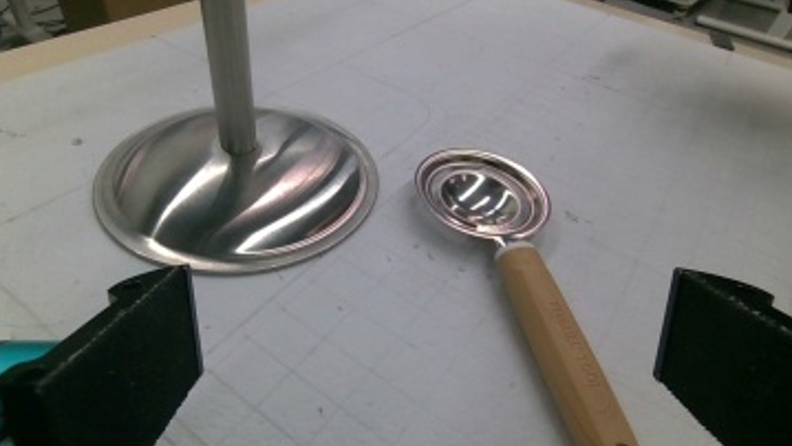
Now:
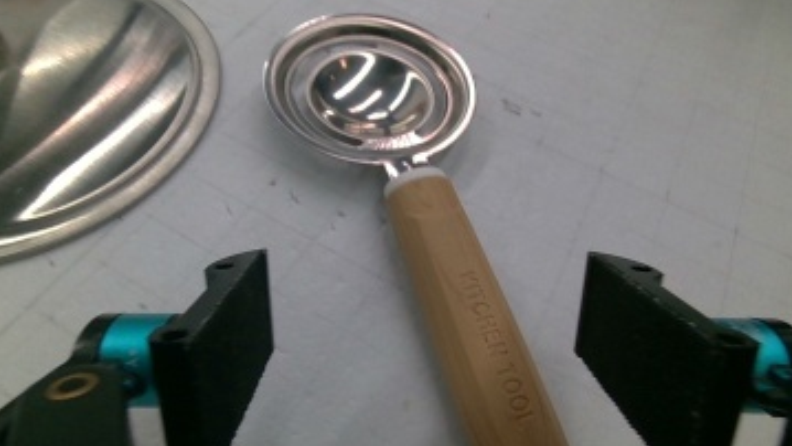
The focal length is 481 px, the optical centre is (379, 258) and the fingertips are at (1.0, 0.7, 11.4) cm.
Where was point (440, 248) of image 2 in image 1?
[536, 288]
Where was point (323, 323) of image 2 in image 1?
[455, 332]
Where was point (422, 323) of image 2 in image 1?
[520, 338]
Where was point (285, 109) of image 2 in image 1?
[427, 199]
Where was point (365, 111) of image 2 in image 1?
[478, 208]
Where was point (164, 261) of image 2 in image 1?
[350, 284]
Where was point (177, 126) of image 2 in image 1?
[353, 205]
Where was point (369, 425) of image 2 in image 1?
[489, 393]
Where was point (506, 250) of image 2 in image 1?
[573, 302]
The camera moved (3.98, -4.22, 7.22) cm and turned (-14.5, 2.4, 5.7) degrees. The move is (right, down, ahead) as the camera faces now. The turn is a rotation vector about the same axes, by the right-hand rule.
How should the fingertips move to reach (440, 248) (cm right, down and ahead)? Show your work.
Same point in image 1: (536, 288)
Lens distortion: small
With the camera's turn undone = (536, 288) rotated by (14.5, -2.4, -5.7) degrees = (513, 151)
Shift in y = 151 - 248 = -97 px
Pixels from centre = 151 - 258 = -107 px
Depth = (focal length × move down - pixels from centre × move ahead) / shift = (481 × (-4.22) - (-107) × 7.22) / (-97) = (-2029.82 - (-772.54)) / (-97) = -1257.28 / (-97) = 13.0 cm
Right of the camera = (x - centre x) × depth / focal length = (440 - 379) × 13.0 / 481 = 1.6 cm
Down from the camera = (y - centre y) × depth / focal length = (248 - 258) × 13.0 / 481 = -0.3 cm
From the fingertips = (right, down, depth) - fingertips = (1.6, -0.3, 13.0) - (1.0, 0.7, 11.4) = (0.6, -1.0, 1.6) cm
Between the fingers? no
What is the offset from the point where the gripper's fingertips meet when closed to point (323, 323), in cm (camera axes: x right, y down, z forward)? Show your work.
Same point in image 1: (455, 332)
Lens distortion: small
With the camera's turn undone = (455, 332) rotated by (14.5, -2.4, -5.7) degrees = (435, 203)
Shift in y = 203 - 323 = -120 px
Pixels from centre = 203 - 258 = -55 px
Depth = (focal length × move down - pixels from centre × move ahead) / shift = (481 × (-4.22) - (-55) × 7.22) / (-120) = (-2029.82 - (-397.1)) / (-120) = -1632.72 / (-120) = 13.6 cm
Right of the camera = (x - centre x) × depth / focal length = (323 - 379) × 13.6 / 481 = -1.6 cm
Down from the camera = (y - centre y) × depth / focal length = (323 - 258) × 13.6 / 481 = 1.8 cm
From the fingertips = (right, down, depth) - fingertips = (-1.6, 1.8, 13.6) - (1.0, 0.7, 11.4) = (-2.6, 1.1, 2.2) cm
Between the fingers? no
